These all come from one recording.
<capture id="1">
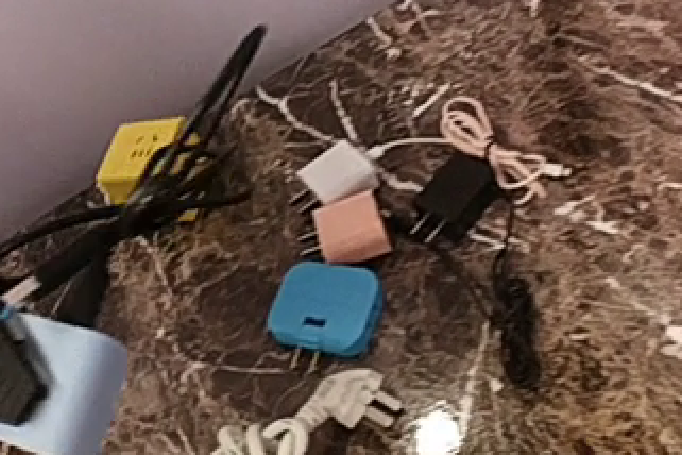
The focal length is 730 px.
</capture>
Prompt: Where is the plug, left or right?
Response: right

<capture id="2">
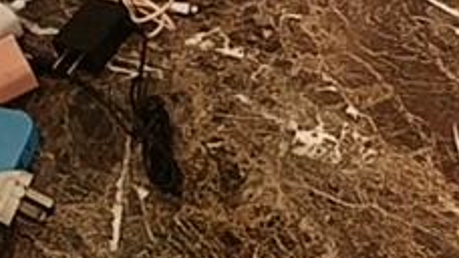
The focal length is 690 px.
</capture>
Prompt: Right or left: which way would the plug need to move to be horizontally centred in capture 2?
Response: right

